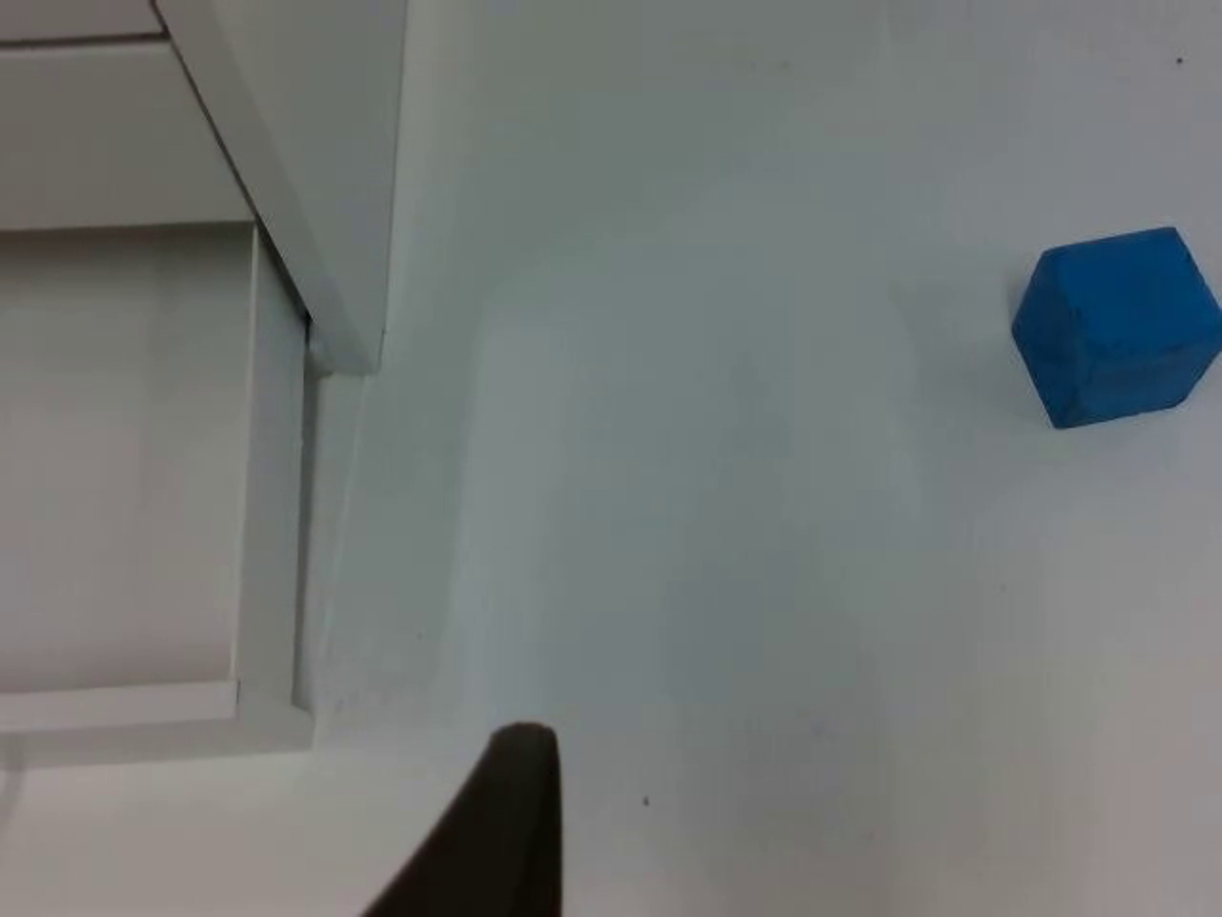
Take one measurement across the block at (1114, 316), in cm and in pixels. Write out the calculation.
True span ≈ 6.9 cm
Edge pixels: (1099, 240), (1134, 416)
Span in the image = sqrt((1134 - 1099)^2 + (416 - 240)^2) = 179 px
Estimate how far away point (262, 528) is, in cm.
38.5
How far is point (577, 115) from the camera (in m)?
0.532
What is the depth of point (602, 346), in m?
0.475
